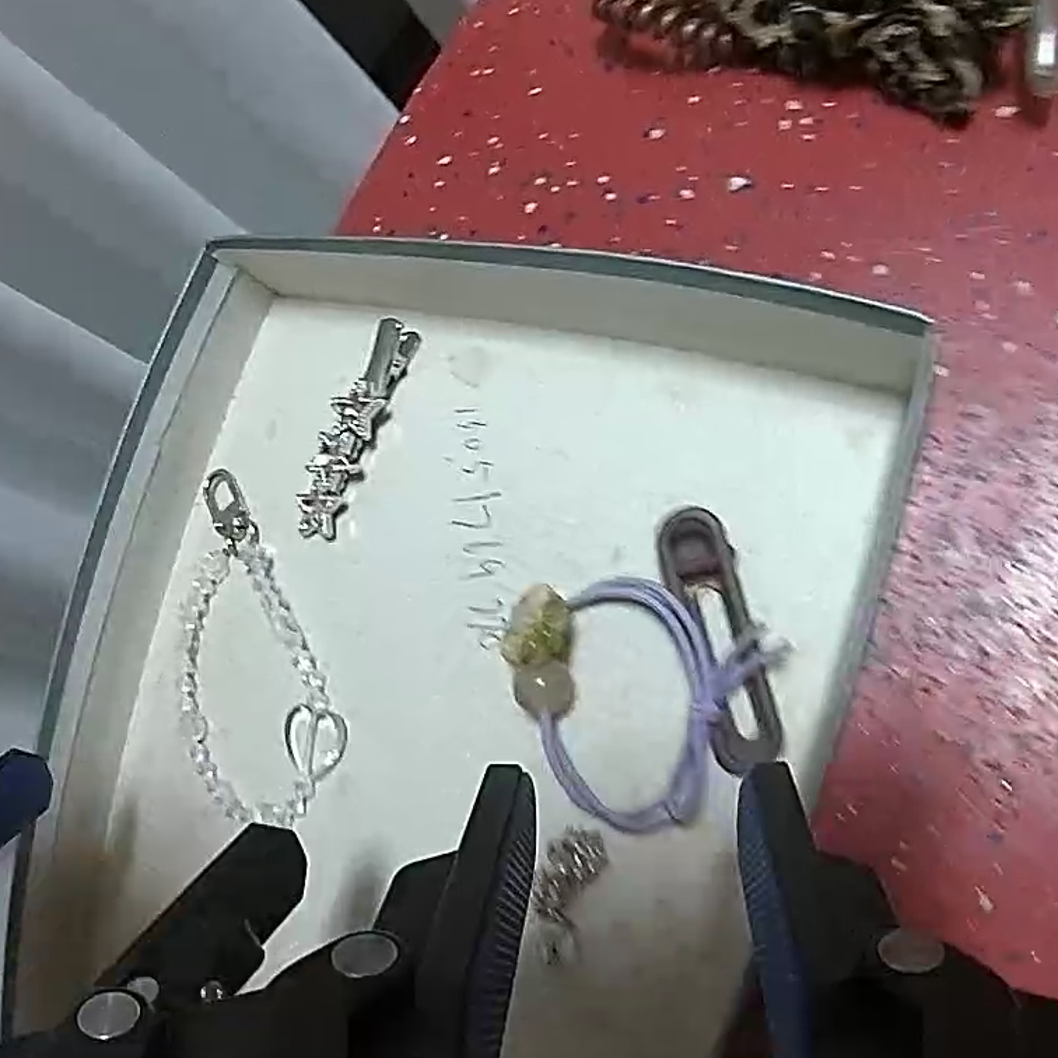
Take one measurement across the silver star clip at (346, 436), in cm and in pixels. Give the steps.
Physical size ≈ 6.5 cm
Edges: (304, 536), (397, 320)
Apparent size = sqrt((397 - 304)^2 + (536 - 320)^2) = 235 px
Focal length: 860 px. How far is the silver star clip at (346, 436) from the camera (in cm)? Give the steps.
Depth = focal length * physical size / apparent size = 860 * 6.5 / 235 = 23.8 cm
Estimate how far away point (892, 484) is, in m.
0.181
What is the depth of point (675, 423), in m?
0.201
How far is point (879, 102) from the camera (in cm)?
20.7
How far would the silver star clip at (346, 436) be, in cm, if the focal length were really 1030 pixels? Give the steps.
Depth = focal length * physical size / apparent size = 1030 * 6.5 / 235 = 28.5 cm
